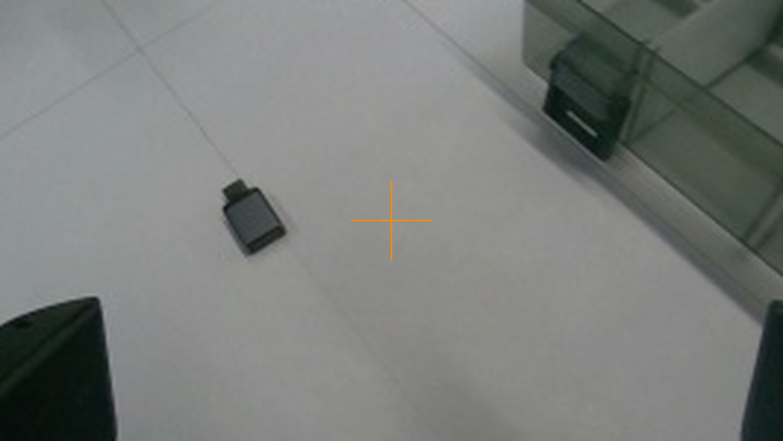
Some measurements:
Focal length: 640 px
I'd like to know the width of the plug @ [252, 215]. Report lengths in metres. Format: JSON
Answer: {"answer_m": 0.015}
